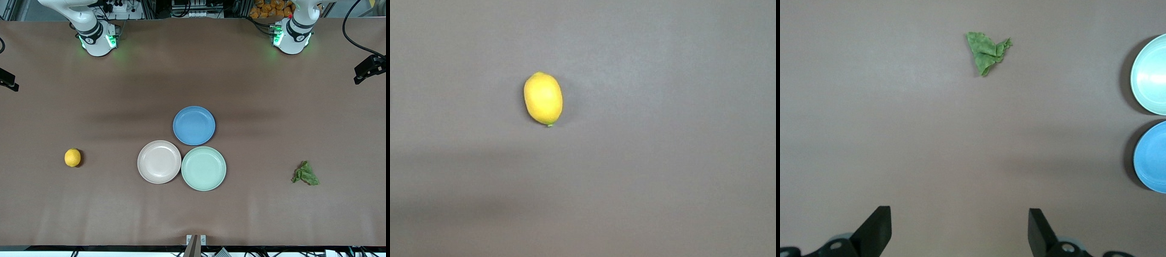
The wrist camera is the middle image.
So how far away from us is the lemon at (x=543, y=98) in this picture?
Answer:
53.6 centimeters
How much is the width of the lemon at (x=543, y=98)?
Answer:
6.6 centimeters
